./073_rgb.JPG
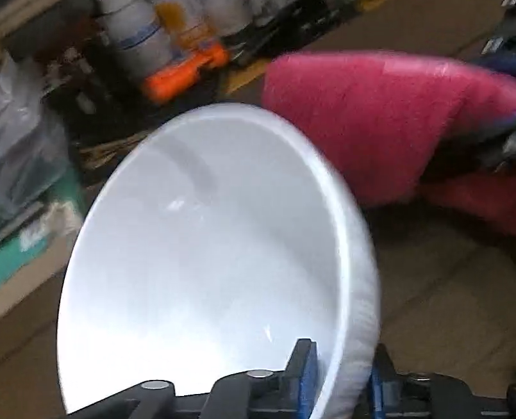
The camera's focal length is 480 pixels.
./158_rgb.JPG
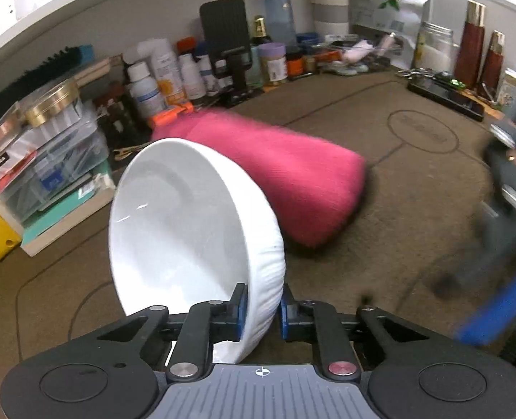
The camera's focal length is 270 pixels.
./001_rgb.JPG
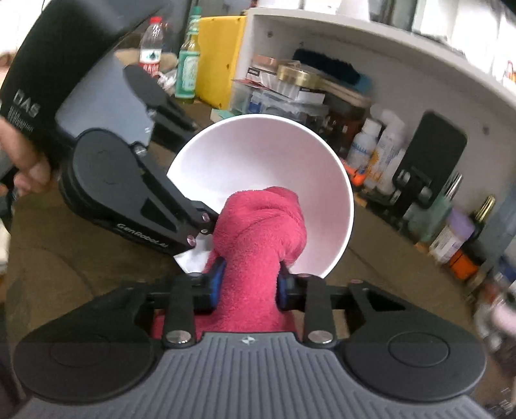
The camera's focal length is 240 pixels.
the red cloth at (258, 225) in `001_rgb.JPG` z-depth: 14 centimetres
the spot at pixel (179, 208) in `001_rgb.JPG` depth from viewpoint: 14 centimetres
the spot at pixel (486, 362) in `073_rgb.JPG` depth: 16 centimetres
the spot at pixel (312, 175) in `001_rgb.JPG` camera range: 18 centimetres
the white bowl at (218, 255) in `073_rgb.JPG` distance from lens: 17 centimetres
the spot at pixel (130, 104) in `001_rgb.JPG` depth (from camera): 13 centimetres
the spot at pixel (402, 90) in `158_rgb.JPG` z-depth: 38 centimetres
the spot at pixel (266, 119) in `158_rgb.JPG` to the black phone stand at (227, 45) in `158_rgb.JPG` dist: 12 centimetres
